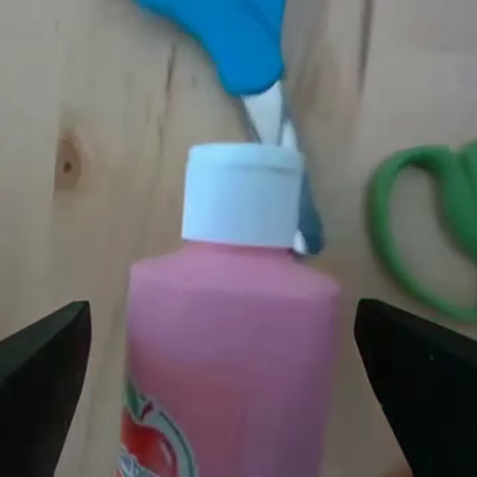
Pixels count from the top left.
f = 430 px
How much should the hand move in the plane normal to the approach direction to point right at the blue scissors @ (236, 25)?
right by 0.004 m, then up by 0.071 m
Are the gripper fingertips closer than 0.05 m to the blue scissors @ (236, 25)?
nope
